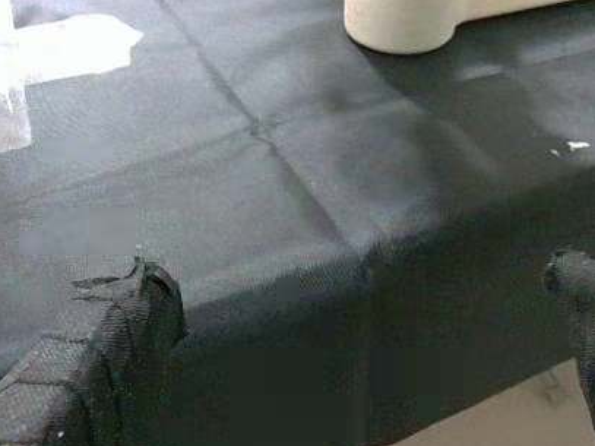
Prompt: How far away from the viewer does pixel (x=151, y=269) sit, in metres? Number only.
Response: 0.096

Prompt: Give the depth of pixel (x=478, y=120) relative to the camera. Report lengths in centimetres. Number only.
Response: 24.6

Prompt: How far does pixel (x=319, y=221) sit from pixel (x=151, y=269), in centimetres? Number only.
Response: 11.5

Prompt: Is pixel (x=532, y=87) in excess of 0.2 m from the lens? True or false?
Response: true

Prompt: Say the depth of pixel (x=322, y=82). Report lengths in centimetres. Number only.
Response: 27.0

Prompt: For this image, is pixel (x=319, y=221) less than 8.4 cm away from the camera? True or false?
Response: false

